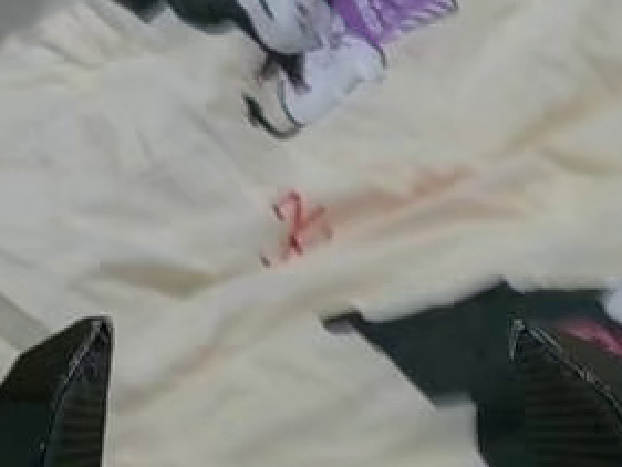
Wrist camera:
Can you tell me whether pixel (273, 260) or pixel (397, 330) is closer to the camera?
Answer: pixel (397, 330)
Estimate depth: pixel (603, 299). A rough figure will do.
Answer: 38 cm
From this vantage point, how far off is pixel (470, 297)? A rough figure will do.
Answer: 39 cm
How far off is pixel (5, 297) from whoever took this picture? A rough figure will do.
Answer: 42 cm
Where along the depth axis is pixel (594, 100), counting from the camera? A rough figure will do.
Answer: 56 cm
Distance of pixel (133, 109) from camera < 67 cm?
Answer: yes
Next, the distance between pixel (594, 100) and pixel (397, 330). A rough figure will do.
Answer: 24 cm
